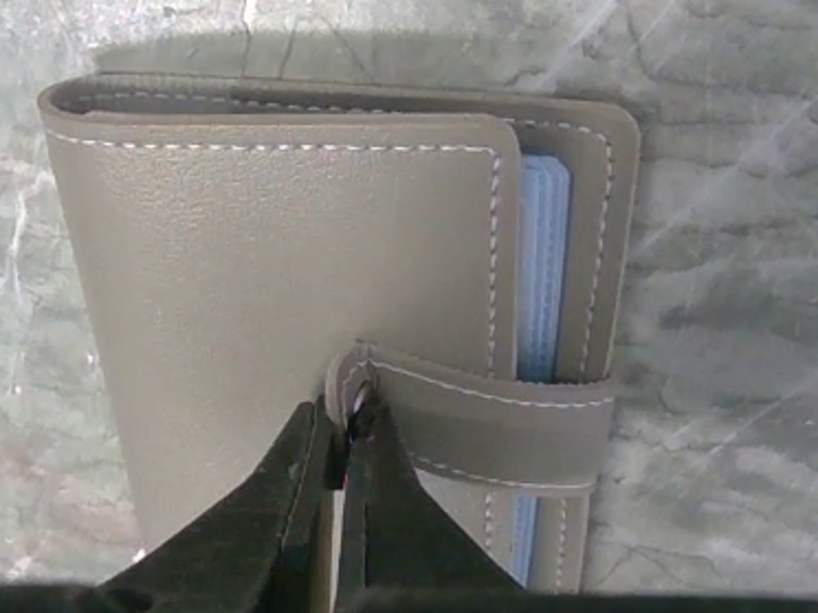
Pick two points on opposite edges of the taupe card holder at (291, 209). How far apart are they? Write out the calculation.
Physical size: about 8.3 cm
Edges: (84, 294), (611, 350)
Apparent size = sqrt((611 - 84)^2 + (350 - 294)^2) = 530 px
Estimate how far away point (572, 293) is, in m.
0.140
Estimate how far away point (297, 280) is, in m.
0.140
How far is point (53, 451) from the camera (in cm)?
18.9
